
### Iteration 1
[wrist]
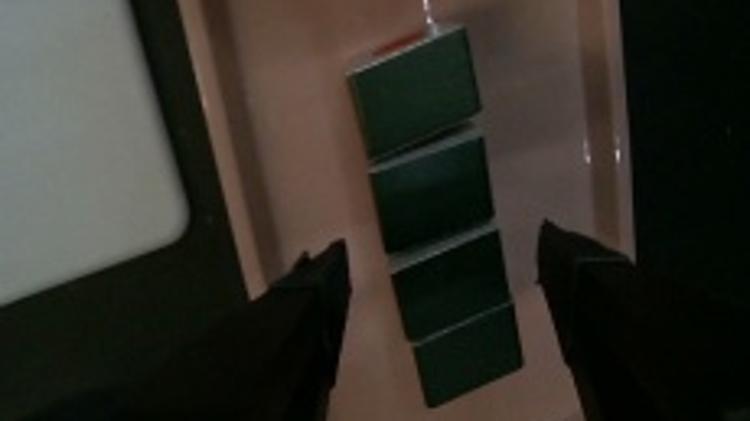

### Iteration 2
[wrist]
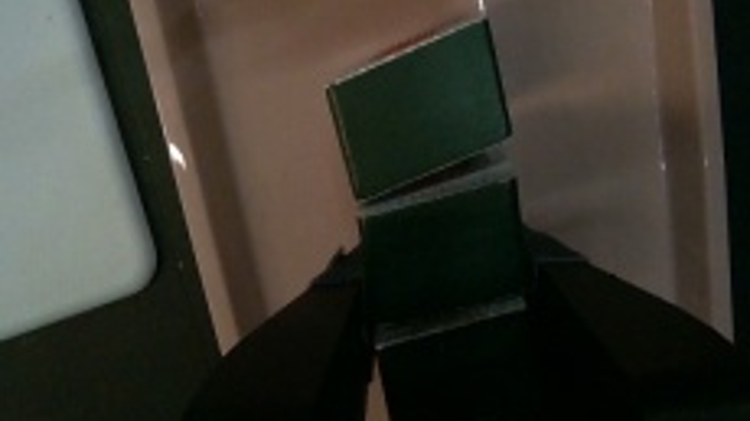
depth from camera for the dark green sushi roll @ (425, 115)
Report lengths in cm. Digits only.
10.4
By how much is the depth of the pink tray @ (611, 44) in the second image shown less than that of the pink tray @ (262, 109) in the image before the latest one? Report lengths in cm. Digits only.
3.4
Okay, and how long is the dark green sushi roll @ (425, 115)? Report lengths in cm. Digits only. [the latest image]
3.4
